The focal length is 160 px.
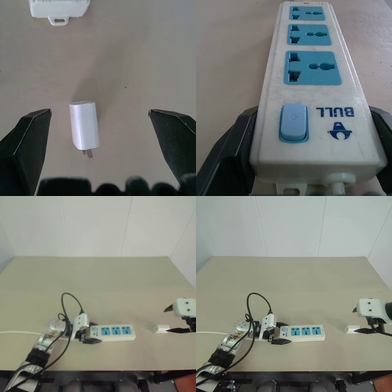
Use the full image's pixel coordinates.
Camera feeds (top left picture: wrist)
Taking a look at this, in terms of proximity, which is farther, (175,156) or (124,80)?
(124,80)

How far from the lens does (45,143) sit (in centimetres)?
9.2

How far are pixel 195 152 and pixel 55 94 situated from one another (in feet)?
0.484

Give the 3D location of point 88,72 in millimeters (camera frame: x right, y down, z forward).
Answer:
(-11, -32, 195)

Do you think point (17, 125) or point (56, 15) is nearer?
point (17, 125)

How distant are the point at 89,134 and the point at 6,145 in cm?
11.0

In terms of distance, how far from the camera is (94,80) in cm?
19.9

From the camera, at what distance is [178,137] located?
0.258ft

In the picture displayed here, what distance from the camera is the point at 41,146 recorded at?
0.083 m

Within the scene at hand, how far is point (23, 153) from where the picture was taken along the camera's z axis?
0.203 ft

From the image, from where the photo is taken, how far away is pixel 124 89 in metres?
0.211

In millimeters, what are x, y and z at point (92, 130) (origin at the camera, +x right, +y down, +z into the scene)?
(-6, 33, 165)

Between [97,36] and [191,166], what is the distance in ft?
0.546

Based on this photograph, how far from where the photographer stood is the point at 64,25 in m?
0.175

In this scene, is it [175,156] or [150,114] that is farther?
[150,114]

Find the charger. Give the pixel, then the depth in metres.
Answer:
[84,125], 0.162 metres

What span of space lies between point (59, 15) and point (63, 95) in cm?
8.4

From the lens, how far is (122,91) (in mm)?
210
